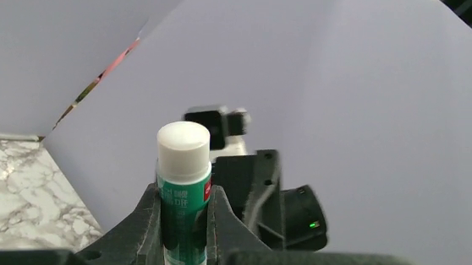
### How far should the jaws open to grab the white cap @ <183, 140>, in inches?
Approximately 0.7 inches

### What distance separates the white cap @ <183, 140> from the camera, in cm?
Approximately 10.7 centimeters

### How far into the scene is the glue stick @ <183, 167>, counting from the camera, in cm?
Approximately 10.9 centimeters

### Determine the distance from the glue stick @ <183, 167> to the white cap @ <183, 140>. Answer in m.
Approximately 0.009 meters

